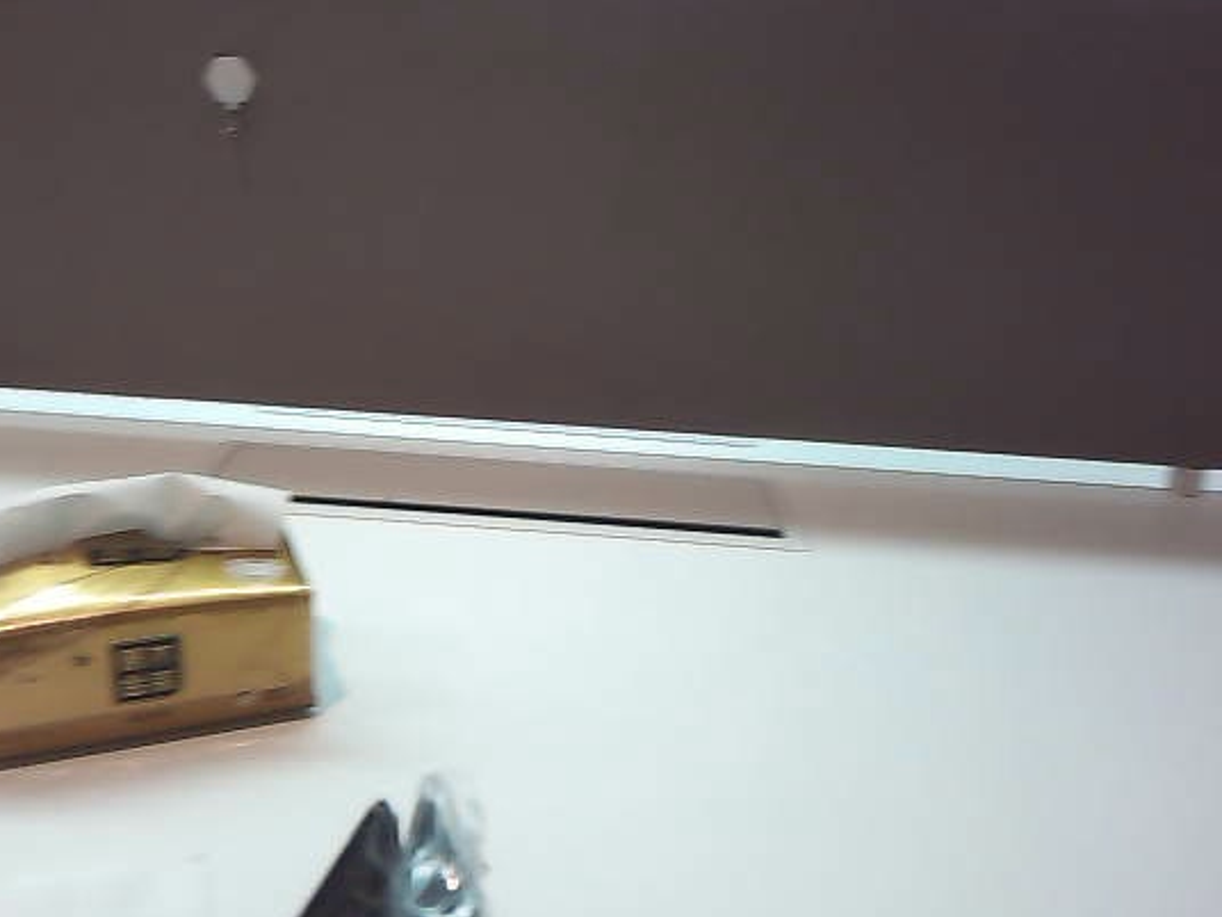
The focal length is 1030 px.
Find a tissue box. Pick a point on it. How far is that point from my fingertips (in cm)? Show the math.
Where the fingertips would meet: at (408, 815), depth ≈ 9.6 cm
Tissue box: at (110, 642), depth ≈ 40.2 cm
Ahead = object depth − fingertip depth = 40.2 − 9.6 = 30.6 cm
Right of the fingertips ≈ -14.4 cm
Down from the fingertips ≈ 5.2 cm
Distance = √(ahead² + right² + down²) = √(30.6² + (-14.4)² + 5.2²) = 34.2 cm
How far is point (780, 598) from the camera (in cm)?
56.5
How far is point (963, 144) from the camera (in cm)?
67.4
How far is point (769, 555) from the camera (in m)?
0.614
